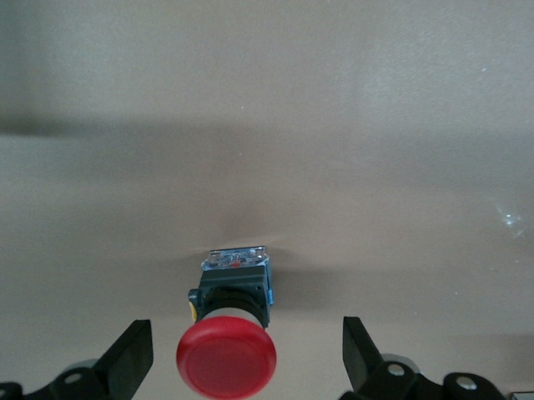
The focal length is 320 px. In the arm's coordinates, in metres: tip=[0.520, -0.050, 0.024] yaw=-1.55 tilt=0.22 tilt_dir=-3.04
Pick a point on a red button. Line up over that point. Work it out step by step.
Red button: at (225, 353)
Where the gripper would land: (249, 325)
Error right in the image: about -0.007 m
Error up in the image: about 0.017 m (measured in the arm's xy plane; from this camera angle, the point appears below the landing spot)
Image right, in the arm's axes = (cos(yaw), sin(yaw)) = (cos(-1.55), sin(-1.55)) = (0.021, -1.000)
Image up, in the arm's axes = (-sin(yaw), cos(yaw)) = (1.000, 0.021)
Move = error right * image right + error up * image up = -0.007 * (0.021, -1.000) + 0.017 * (1.000, 0.021) = (0.017, 0.007) m
Goal = tip + move = (0.520, -0.050) + (0.017, 0.007) = (0.537, -0.043) m
Distance to move = sqrt(0.017^2 + 0.007^2) = 0.018 m
Already lined up (within 0.02 m)? 0.018 < 0.02, so yes
